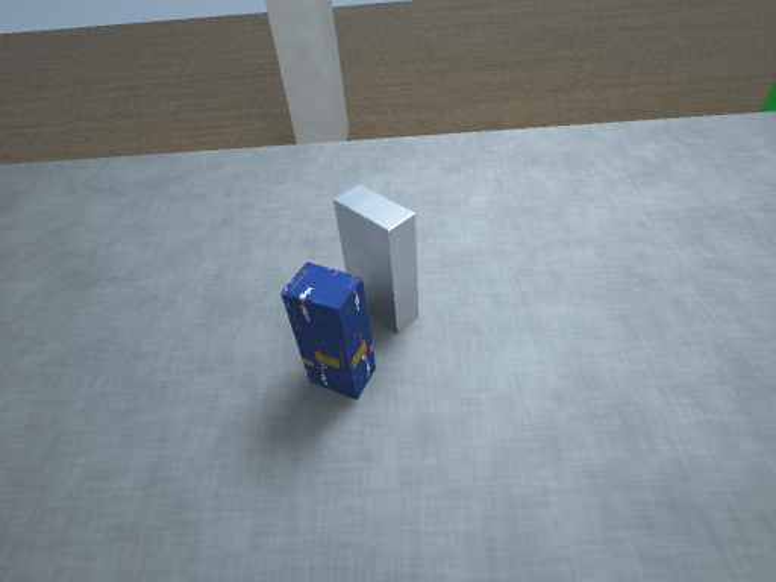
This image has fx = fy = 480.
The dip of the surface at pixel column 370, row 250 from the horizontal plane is 90 deg.
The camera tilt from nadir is 45 deg.
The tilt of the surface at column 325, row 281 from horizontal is 0 deg.
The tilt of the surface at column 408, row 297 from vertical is 0 deg.
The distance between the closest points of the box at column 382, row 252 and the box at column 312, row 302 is 4.0 cm.
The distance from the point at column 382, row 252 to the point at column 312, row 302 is 7.9 cm.
